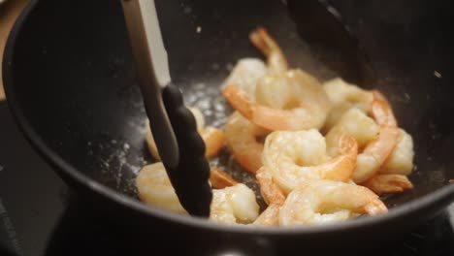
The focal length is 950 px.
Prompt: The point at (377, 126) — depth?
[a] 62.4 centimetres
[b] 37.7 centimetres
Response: a

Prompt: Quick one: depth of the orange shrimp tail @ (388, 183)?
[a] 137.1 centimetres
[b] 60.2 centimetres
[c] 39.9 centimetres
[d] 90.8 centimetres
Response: b

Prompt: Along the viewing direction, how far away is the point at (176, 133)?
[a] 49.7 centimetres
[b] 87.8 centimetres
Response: a

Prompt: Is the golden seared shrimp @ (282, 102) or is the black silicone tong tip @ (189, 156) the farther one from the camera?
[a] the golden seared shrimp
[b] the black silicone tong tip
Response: a

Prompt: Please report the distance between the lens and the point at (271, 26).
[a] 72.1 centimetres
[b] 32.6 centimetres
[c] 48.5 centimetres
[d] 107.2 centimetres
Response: a

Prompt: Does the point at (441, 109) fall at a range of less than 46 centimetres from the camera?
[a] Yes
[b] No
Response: b

